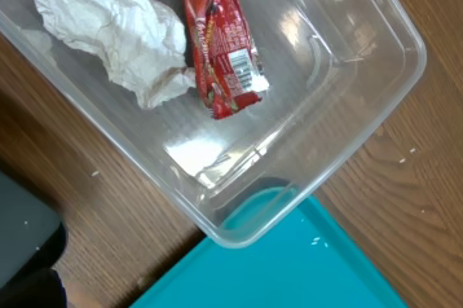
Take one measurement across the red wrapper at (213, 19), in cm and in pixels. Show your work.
Physical size ≈ 4.0 cm
Opposite edges: (189, 26), (242, 13)
Size in pixels = √((242 − 189)² + (26 − 13)²) = 55 px
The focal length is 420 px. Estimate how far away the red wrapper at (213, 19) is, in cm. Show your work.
Distance = focal length × physical size ÷ size in pixels = 420 × 4.0 ÷ 55 = 30.5 cm
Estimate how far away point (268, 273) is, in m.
0.374
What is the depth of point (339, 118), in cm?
37.8
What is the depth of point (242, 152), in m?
0.353
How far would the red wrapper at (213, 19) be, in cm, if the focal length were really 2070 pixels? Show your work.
Distance = focal length × physical size ÷ size in pixels = 2070 × 4.0 ÷ 55 = 150.5 cm
